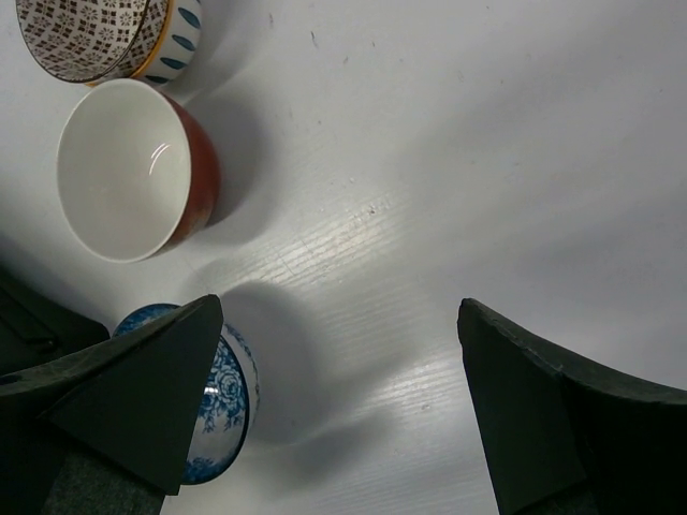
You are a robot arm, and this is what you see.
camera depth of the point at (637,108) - 218 mm.
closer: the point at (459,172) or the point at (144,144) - The point at (459,172).
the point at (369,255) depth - 275 mm.
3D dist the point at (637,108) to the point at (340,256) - 186 mm.
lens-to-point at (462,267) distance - 255 mm.
